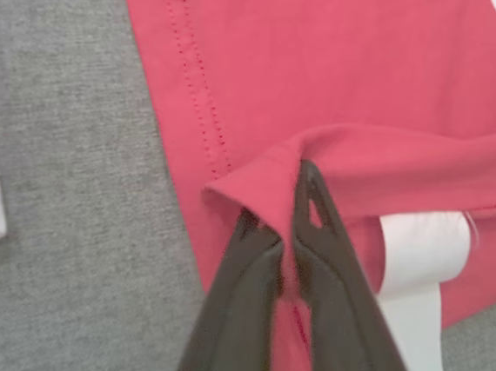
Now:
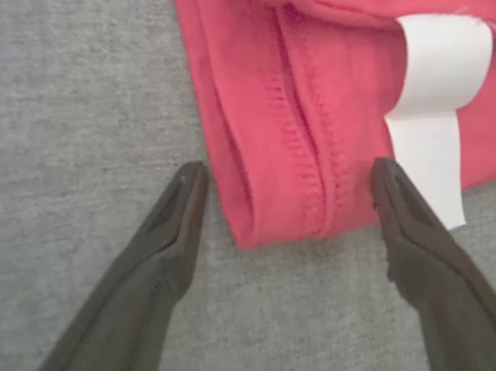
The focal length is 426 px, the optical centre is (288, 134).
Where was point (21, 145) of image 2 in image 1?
[66, 360]
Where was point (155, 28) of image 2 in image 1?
[167, 241]
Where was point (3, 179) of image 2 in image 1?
out of view
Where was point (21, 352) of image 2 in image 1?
out of view
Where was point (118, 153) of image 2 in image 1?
[144, 354]
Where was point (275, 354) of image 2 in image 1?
out of view
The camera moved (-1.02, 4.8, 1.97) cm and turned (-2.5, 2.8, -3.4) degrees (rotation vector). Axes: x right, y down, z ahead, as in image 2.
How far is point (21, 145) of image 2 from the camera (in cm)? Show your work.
In image 1: (66, 360)
Lens distortion: too large to triangulate
Depth by eye ≈ 8.7 cm
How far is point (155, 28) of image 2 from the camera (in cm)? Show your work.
In image 1: (167, 241)
Lens distortion: small
With the camera's turn undone = (167, 241) rotated by (2.5, -2.8, 3.4) degrees = (140, 215)
Parallax in y = 215 − 28 = 187 px
Pixels from centre = 215 − 134 = 81 px
Depth = (focal length × move down − pixels from centre × move ahead) ÷ parallax = (426 × 4.8 − 81 × 1.97) ÷ 187 = (2044.8 − 159.57) ÷ 187 = 1885.23 ÷ 187 = 10.1 cm
